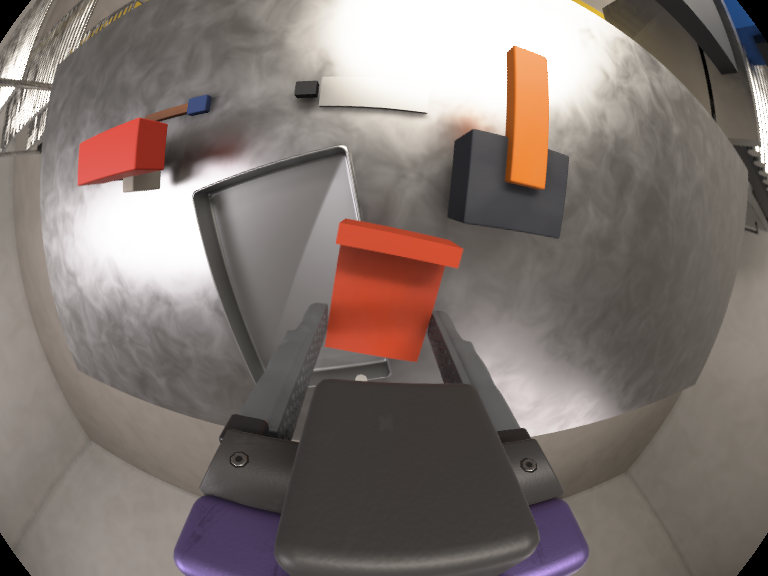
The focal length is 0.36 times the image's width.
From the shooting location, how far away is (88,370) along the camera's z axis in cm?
36.3

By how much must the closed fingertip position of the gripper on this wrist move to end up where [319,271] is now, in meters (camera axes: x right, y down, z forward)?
(-0.069, -0.038, 0.135)

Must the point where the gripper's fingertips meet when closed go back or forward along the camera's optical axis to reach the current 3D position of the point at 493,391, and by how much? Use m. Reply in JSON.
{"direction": "back", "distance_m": 0.074}

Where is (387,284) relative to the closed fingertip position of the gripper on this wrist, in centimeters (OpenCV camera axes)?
(0.5, -2.1, -1.2)

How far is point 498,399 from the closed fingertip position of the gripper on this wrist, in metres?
0.09

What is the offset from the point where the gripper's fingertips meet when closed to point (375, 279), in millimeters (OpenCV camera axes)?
(-2, -24, -13)

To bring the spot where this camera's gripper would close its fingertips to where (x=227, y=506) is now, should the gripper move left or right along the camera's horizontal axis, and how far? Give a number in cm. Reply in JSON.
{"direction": "left", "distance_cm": 2.7}

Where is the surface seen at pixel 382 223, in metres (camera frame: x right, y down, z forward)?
(-0.002, -0.069, 0.290)

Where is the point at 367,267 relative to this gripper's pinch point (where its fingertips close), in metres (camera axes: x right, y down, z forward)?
(-0.006, -0.031, -0.015)

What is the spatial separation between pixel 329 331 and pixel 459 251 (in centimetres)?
9.1

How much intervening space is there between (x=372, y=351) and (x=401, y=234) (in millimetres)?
80

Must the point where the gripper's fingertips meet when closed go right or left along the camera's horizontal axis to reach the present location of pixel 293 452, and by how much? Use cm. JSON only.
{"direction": "left", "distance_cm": 1.7}

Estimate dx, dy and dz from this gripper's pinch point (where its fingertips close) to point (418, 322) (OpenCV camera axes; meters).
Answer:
(0.024, 0.001, -0.003)

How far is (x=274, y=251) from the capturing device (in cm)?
29.3

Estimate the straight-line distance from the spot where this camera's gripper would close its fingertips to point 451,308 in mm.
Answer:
180

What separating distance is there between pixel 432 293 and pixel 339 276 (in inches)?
2.15

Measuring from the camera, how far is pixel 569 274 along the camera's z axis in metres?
0.32

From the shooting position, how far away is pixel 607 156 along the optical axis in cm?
26.0

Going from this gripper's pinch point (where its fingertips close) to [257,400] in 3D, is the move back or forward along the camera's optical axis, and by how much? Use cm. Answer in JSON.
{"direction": "back", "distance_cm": 8.9}

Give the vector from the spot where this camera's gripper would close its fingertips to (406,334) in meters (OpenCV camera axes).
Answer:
(0.017, 0.009, -0.001)
